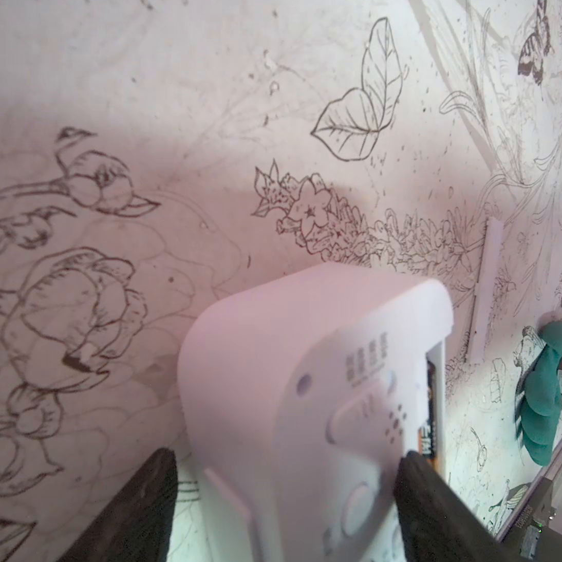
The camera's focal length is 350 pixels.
Q: If I tell someone standing where the camera is to look left of the glove at <540, 394> to find the alarm at <292, 357>, is that correct advice?
a. yes
b. no
A: a. yes
Q: Moving straight at a fixed speed, which of the alarm at <292, 357> or the glove at <540, 394> would take the camera fewer seconds to touch?
a. the glove
b. the alarm
A: b. the alarm
Q: If you numbered the glove at <540, 394> and the alarm at <292, 357> from left to right, which would get number 1: the alarm at <292, 357> or the glove at <540, 394>?
a. the alarm
b. the glove
A: a. the alarm
Q: Suppose a radar at the camera lens pinged once. Would the echo off the glove at <540, 394> arrive before the echo off the alarm at <292, 357>?
a. yes
b. no
A: b. no
